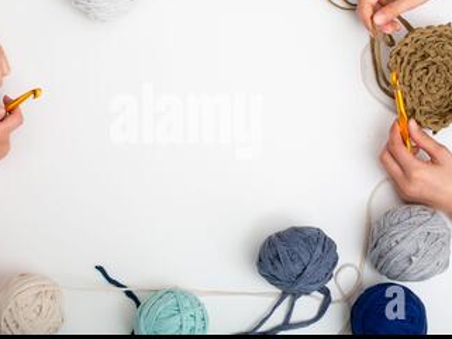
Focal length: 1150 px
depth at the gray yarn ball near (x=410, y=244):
1.28 m
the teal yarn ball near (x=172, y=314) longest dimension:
0.08 m
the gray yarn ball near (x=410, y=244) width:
0.09 m
